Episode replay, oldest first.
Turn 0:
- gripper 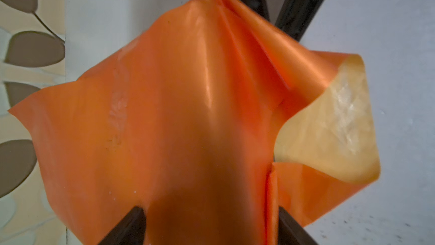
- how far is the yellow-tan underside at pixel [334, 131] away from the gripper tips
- 9.3 cm, roughly.
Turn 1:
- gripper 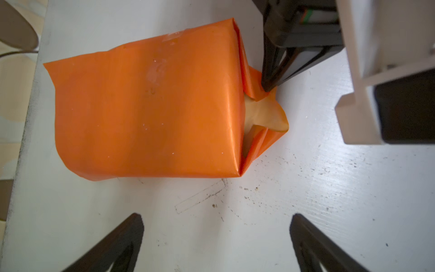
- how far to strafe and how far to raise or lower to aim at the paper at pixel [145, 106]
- Move 7.3 cm left and 4.2 cm up.
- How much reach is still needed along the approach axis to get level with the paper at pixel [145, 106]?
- About 9.5 cm along the axis.
